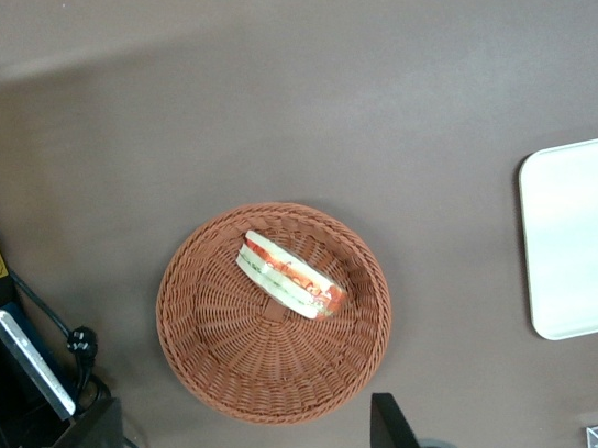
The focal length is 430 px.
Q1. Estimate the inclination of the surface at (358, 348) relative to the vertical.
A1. 36 degrees.

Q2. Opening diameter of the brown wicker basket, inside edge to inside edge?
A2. 27.5cm.

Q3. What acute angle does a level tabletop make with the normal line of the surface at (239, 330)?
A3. 88 degrees.

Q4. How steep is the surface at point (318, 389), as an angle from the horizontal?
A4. 51 degrees.

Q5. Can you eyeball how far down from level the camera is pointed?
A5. 83 degrees.

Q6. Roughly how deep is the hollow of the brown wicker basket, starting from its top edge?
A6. 4.3cm.

